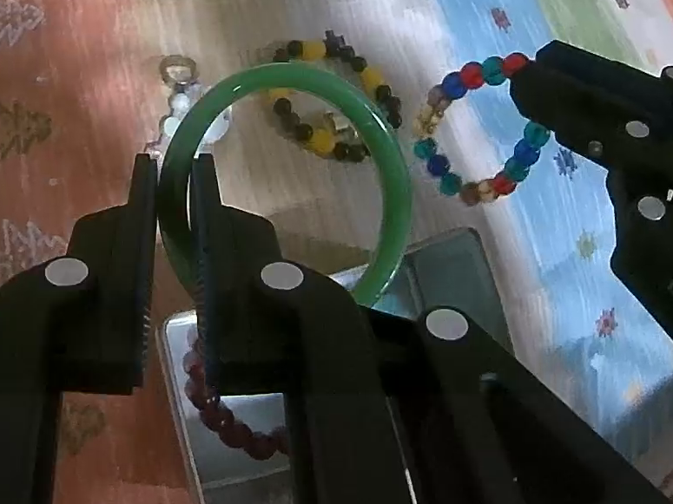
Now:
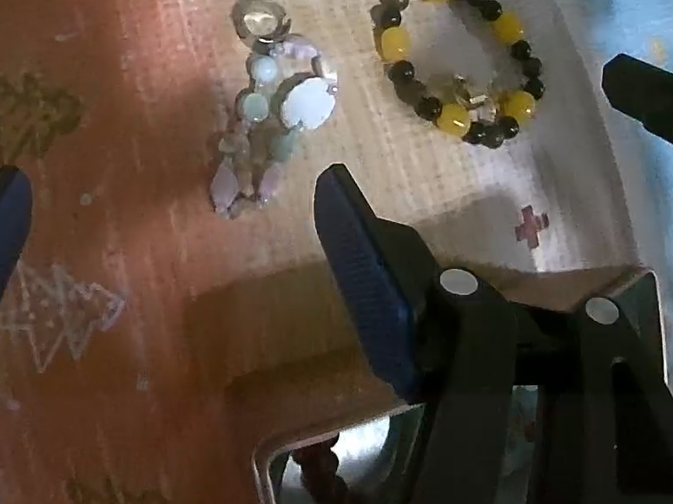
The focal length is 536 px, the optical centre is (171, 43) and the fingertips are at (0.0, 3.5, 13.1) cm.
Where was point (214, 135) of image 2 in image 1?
[142, 145]
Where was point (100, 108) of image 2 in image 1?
[64, 125]
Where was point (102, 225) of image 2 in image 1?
[62, 199]
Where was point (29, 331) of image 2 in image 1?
[8, 268]
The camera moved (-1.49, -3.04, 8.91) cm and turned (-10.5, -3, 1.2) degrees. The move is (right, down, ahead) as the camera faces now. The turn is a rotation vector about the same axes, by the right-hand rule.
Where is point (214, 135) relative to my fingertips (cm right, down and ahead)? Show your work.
Same point in image 1: (142, 145)
Lens distortion: small
With the camera's turn undone = (142, 145) rotated by (10.5, 3, -1.2) degrees = (172, 46)
Parallax in y = 46 - 135 = -89 px
Pixels from centre = 46 - 43 = 3 px
Depth = (focal length * move down - pixels from centre * move ahead) / parallax = (536 * (-3.04) - 3 * 8.91) / (-89) = (-1629.44 - 26.73) / (-89) = -1656.17 / (-89) = 18.6 cm
Right of the camera = (x - centre x) * depth / focal length = (214 - 171) * 18.6 / 536 = 1.5 cm
Down from the camera = (y - centre y) * depth / focal length = (135 - 43) * 18.6 / 536 = 3.2 cm
From the fingertips = (right, down, depth) - fingertips = (1.5, 3.2, 18.6) - (0.0, 3.5, 13.1) = (1.5, -0.3, 5.5) cm
If I closed now, would that point be between the fingertips? no
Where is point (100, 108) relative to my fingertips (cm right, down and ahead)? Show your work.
Same point in image 1: (64, 125)
Lens distortion: small
With the camera's turn undone = (64, 125) rotated by (10.5, 3, -1.2) degrees = (95, 28)
Parallax in y = 28 - 108 = -80 px
Pixels from centre = 28 - 43 = -15 px
Depth = (focal length * move down - pixels from centre * move ahead) / parallax = (536 * (-3.04) - (-15) * 8.91) / (-80) = (-1629.44 - (-133.65)) / (-80) = -1495.79 / (-80) = 18.7 cm
Right of the camera = (x - centre x) * depth / focal length = (100 - 171) * 18.7 / 536 = -2.5 cm
Down from the camera = (y - centre y) * depth / focal length = (108 - 43) * 18.7 / 536 = 2.3 cm
From the fingertips = (right, down, depth) - fingertips = (-2.5, 2.3, 18.7) - (0.0, 3.5, 13.1) = (-2.5, -1.2, 5.6) cm
If I closed now, would that point be between the fingertips? no
